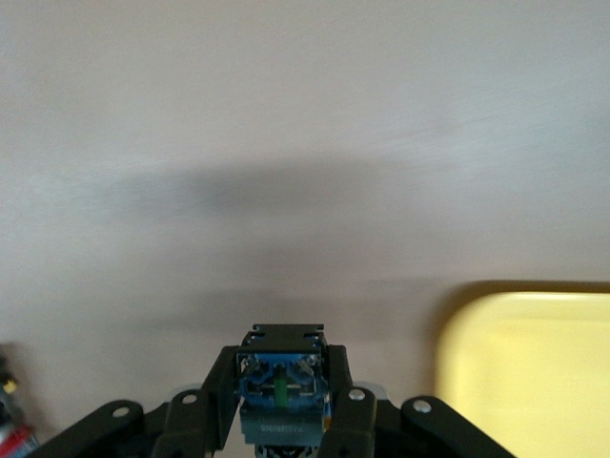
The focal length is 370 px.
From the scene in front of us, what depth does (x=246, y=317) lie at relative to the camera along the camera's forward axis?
0.818 feet

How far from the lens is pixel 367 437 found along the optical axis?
0.292ft

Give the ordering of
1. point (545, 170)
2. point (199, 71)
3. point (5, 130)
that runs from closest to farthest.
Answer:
1. point (545, 170)
2. point (199, 71)
3. point (5, 130)

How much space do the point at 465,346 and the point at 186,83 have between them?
0.787 feet

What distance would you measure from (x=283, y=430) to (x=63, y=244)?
8.52 inches

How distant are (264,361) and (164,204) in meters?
0.147

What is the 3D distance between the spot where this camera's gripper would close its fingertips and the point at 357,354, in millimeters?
90

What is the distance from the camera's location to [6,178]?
0.262 m

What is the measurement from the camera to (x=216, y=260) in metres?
0.246

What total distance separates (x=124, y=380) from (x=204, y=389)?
191 mm

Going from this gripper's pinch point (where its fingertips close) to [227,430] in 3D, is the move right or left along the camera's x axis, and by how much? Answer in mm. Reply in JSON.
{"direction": "left", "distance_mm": 18}

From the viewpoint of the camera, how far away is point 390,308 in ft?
0.758

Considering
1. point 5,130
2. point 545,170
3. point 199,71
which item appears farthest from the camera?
point 5,130

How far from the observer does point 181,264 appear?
9.87 inches

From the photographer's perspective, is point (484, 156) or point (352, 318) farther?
point (352, 318)

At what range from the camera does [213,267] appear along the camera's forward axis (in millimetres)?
247

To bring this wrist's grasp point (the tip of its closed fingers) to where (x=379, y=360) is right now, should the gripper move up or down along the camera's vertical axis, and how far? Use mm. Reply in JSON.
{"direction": "down", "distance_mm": 24}

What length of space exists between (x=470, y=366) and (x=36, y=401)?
0.326 metres

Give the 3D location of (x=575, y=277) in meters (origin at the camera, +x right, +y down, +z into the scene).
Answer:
(0.155, 0.027, 0.211)

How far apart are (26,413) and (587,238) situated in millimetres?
418

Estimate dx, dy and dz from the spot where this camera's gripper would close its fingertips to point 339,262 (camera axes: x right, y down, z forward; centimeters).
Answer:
(3.1, -3.9, 6.9)

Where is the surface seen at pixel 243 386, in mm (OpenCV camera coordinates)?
(-25, 61, 143)

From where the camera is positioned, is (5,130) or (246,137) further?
(5,130)

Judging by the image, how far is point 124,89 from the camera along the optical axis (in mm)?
237

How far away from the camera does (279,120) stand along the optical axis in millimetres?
225

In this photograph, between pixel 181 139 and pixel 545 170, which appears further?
pixel 181 139

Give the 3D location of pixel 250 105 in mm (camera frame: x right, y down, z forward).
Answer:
(-35, -77, 226)
